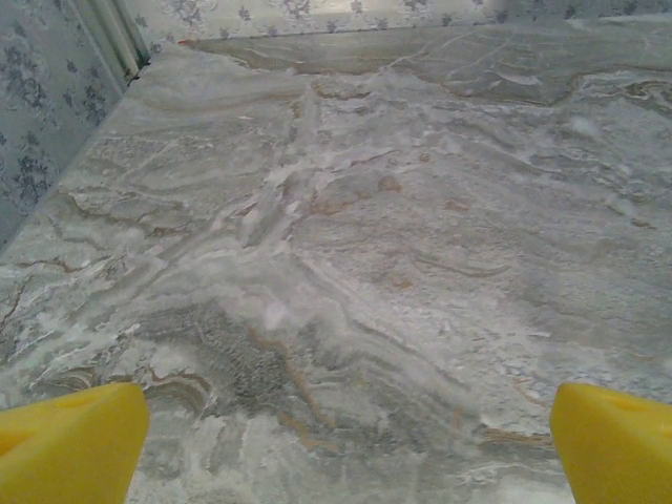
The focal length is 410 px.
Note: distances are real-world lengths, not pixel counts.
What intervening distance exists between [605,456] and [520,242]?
0.507ft

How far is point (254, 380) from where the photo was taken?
0.594 feet

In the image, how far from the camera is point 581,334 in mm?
180

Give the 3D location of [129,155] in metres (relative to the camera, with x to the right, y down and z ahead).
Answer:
(-0.149, -0.070, 0.298)

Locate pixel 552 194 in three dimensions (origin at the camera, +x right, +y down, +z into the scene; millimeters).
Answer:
(125, -33, 234)

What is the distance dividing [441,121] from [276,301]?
17.7 cm

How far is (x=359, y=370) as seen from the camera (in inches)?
7.07

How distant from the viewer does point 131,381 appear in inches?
7.34

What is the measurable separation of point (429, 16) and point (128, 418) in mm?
430

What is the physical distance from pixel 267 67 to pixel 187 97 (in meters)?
0.075

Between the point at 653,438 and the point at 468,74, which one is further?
the point at 468,74

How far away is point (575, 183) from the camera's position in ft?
0.780

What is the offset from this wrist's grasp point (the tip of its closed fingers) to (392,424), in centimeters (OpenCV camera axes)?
(2.1, 3.4, 7.1)

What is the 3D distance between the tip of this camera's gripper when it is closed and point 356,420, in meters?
0.081

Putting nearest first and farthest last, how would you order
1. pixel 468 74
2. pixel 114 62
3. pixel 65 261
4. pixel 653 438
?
pixel 653 438, pixel 65 261, pixel 468 74, pixel 114 62

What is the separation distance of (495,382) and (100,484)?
14.6 cm

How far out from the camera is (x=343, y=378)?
178mm

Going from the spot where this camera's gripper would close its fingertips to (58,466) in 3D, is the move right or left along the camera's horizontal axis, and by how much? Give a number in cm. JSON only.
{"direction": "left", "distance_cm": 4.7}

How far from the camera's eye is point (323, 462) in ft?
0.518

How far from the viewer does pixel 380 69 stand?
13.47 inches

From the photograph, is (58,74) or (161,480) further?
(58,74)

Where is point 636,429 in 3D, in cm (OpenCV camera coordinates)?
(5.1, 3.0, 6.8)

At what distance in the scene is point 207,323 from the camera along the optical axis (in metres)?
0.202

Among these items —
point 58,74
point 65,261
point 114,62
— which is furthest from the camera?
point 114,62

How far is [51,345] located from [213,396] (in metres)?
0.092

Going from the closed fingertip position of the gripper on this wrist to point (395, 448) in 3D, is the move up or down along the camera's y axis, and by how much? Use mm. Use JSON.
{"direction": "down", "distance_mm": 41}

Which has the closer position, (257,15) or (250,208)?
(250,208)
